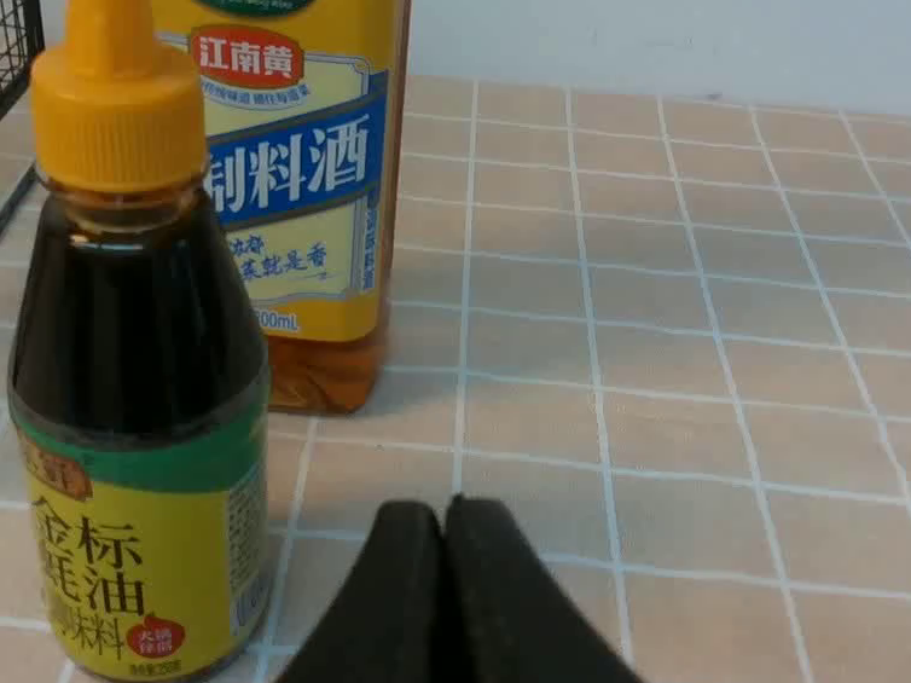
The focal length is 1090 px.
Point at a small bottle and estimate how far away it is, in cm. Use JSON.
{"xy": [144, 388], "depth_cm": 22.0}
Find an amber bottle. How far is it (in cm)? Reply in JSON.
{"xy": [288, 120], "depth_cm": 30.1}
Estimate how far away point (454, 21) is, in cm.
57.9
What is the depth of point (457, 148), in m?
0.531
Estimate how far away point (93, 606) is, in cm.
25.6
